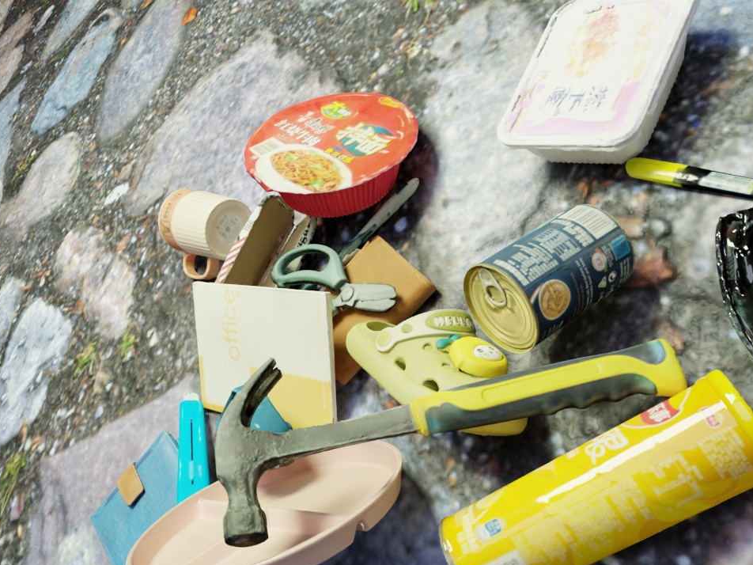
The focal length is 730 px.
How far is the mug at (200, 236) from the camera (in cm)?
93.7
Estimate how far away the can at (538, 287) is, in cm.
55.8
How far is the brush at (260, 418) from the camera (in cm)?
68.3
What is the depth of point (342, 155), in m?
0.772
